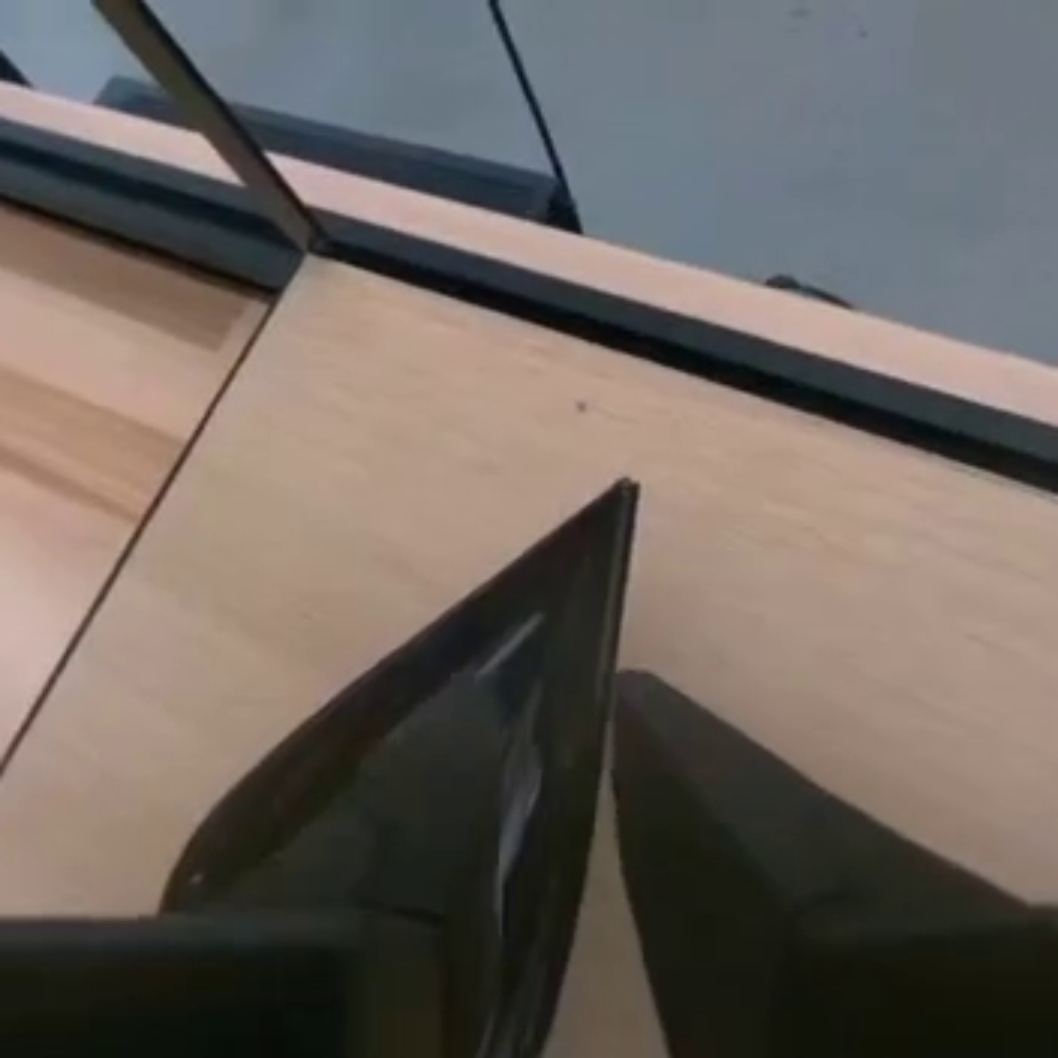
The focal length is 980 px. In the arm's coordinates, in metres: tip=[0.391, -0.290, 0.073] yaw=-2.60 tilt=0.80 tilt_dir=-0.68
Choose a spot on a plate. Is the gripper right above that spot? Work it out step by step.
Plate: at (560, 725)
Spot straight below the gripper: (597, 741)
Offset right in the picture ≈ -0.005 m
Offset up in the picture ≈ 0.002 m
Picture right, in the arm's axes = (cos(yaw), sin(yaw)) = (cos(-2.60), sin(-2.60)) = (-0.857, -0.516)
Picture up, in the arm's axes = (-sin(yaw), cos(yaw)) = (0.516, -0.857)
Move = offset right × picture right + offset up × picture up = -0.005 × (-0.857, -0.516) + 0.002 × (0.516, -0.857) = (0.005, 0.001) m
New position = tip + move = (0.391, -0.290) + (0.005, 0.001) = (0.396, -0.289) m
Distance to move = √(0.005² + 0.001²) = 0.005 m
Lined up (within 0.02 m)? 0.005 < 0.02, so yes
